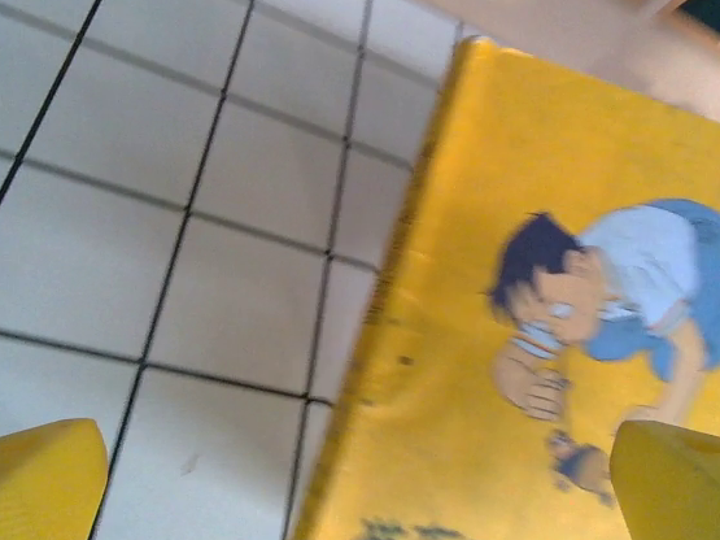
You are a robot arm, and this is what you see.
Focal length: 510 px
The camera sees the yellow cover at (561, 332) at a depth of 152 mm.
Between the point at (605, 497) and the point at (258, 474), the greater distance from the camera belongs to the point at (258, 474).
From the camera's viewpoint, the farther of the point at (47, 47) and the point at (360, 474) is the point at (47, 47).
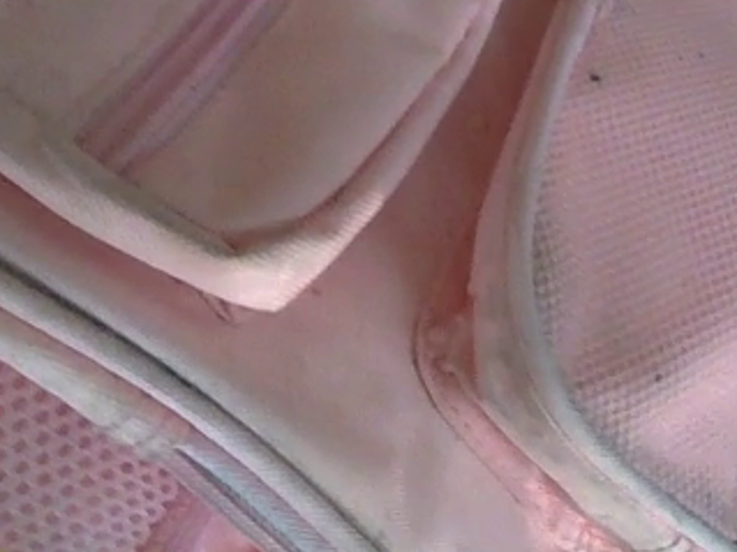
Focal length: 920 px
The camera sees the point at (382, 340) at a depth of 165 mm.
